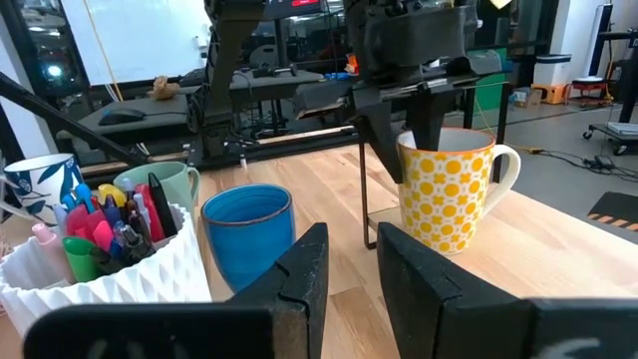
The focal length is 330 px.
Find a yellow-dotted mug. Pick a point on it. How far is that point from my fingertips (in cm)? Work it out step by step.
Where the fingertips would meet: pixel (356, 235), depth ≈ 10.9 cm
Yellow-dotted mug: pixel (446, 199), depth ≈ 27.6 cm
Ahead = object depth − fingertip depth = 27.6 − 10.9 = 16.7 cm
Right of the fingertips ≈ 9.2 cm
Down from the fingertips ≈ -0.2 cm
Distance = √(ahead² + right² + down²) = √(16.7² + 9.2² + (-0.2)²) = 19.1 cm
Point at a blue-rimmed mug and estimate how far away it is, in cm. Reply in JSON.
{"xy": [41, 178], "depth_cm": 46.7}
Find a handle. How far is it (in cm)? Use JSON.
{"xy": [510, 173], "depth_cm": 32.2}
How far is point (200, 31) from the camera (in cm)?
276.2
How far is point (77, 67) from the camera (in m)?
2.780
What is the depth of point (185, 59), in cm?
280.3
